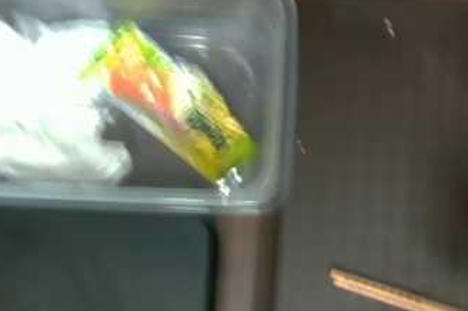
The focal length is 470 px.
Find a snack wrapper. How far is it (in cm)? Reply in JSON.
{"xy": [163, 90], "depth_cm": 33.6}
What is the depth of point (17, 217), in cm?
34.8
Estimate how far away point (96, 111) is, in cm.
32.7
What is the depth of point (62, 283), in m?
0.35
